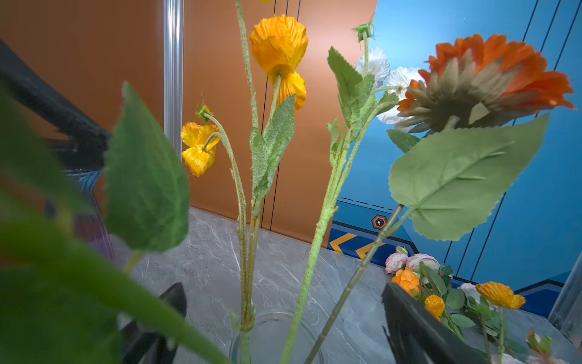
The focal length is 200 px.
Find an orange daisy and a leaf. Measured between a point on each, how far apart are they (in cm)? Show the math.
Orange daisy: pixel (488, 82), depth ≈ 15.2 cm
Leaf: pixel (451, 177), depth ≈ 14.6 cm
Gap across the image ≈ 7.3 cm
Depth gap = 15.2 - 14.6 = 0.6 cm
Total distance = √(gap across the image² + depth gap²) = √(7.3² + 0.6²) = 7.3 cm
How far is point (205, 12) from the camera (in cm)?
65.5
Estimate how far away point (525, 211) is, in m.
0.507
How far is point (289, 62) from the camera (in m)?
0.171
